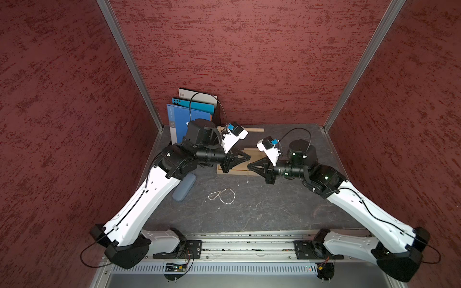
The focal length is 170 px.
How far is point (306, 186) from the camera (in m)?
0.494
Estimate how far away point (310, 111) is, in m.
1.179
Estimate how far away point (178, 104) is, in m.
0.948
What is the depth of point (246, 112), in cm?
117.7
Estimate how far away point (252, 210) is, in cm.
86.7
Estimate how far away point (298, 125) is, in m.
1.252
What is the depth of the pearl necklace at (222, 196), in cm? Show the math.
True span: about 14.5 cm
Opposite edges: (208, 196), (236, 196)
Apparent span = 236 - 208 = 28 px
Distance from the camera = focal length * true span / apparent span = 170 * 14.5 / 28 = 88.0 cm
